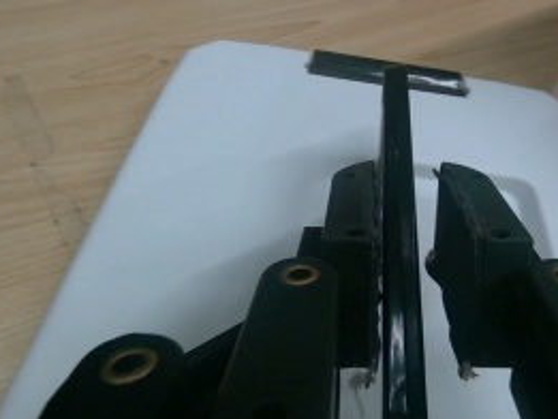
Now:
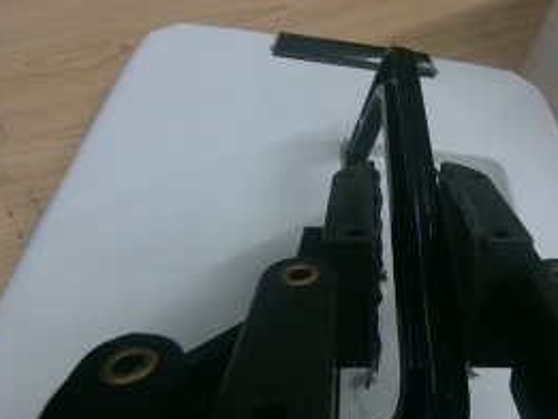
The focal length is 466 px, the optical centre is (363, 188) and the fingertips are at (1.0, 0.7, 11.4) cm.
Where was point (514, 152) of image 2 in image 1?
[546, 174]
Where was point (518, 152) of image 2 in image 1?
[550, 174]
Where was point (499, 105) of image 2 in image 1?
[530, 126]
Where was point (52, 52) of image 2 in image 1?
[96, 65]
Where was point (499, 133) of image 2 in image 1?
[531, 155]
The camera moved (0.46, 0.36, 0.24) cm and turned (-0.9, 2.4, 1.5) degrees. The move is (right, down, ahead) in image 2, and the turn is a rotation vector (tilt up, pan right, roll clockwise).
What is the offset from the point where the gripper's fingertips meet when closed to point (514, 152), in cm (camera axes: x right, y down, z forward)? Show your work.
In image 1: (546, 174)
Lens distortion: small
With the camera's turn undone = (546, 174) rotated by (0.9, -2.4, -1.5) degrees = (523, 162)
Parallax in y = 162 - 152 = 10 px
Pixels from centre = 162 - 188 = -26 px
Depth = (focal length * move down - pixels from centre * move ahead) / parallax = (466 * 0.36 - (-26) * 0.24) / 10 = (167.76 - (-6.24)) / 10 = 174 / 10 = 17.4 cm
Right of the camera = (x - centre x) * depth / focal length = (514 - 363) * 17.4 / 466 = 5.6 cm
Down from the camera = (y - centre y) * depth / focal length = (152 - 188) * 17.4 / 466 = -1.3 cm
From the fingertips = (right, down, depth) - fingertips = (5.6, -1.3, 17.4) - (1.0, 0.7, 11.4) = (4.6, -2.0, 6.0) cm
Would closing now pinch that exact spot? no
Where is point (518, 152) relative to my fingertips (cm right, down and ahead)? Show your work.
In image 1: (550, 174)
Lens distortion: small
With the camera's turn undone = (550, 174) rotated by (0.9, -2.4, -1.5) degrees = (527, 162)
Parallax in y = 162 - 152 = 10 px
Pixels from centre = 162 - 188 = -26 px
Depth = (focal length * move down - pixels from centre * move ahead) / parallax = (466 * 0.36 - (-26) * 0.24) / 10 = (167.76 - (-6.24)) / 10 = 174 / 10 = 17.4 cm
Right of the camera = (x - centre x) * depth / focal length = (518 - 363) * 17.4 / 466 = 5.8 cm
Down from the camera = (y - centre y) * depth / focal length = (152 - 188) * 17.4 / 466 = -1.3 cm
From the fingertips = (right, down, depth) - fingertips = (5.8, -1.3, 17.4) - (1.0, 0.7, 11.4) = (4.8, -2.0, 6.0) cm
Would closing now pinch that exact spot? no
